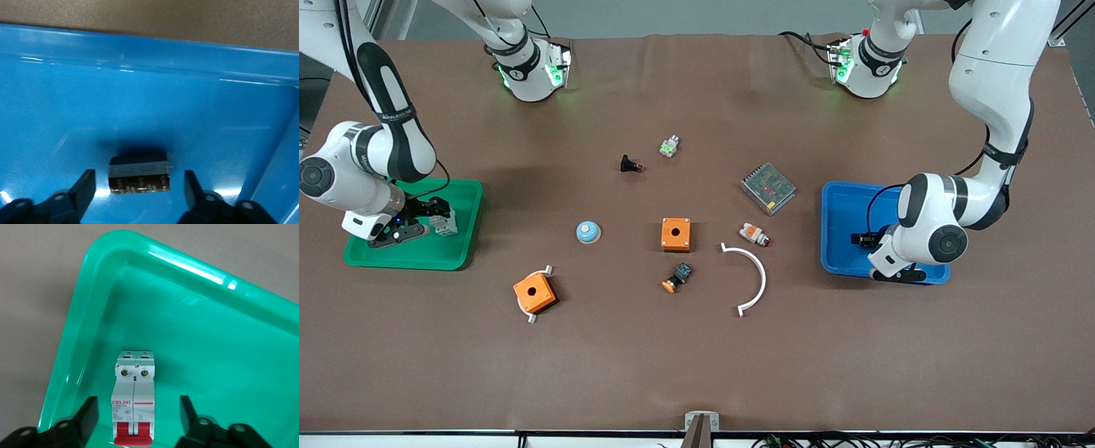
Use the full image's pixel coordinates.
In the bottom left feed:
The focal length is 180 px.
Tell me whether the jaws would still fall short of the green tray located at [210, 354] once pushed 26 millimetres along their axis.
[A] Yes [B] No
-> A
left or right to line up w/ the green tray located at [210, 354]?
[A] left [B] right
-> B
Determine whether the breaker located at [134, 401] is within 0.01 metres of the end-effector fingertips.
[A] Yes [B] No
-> B
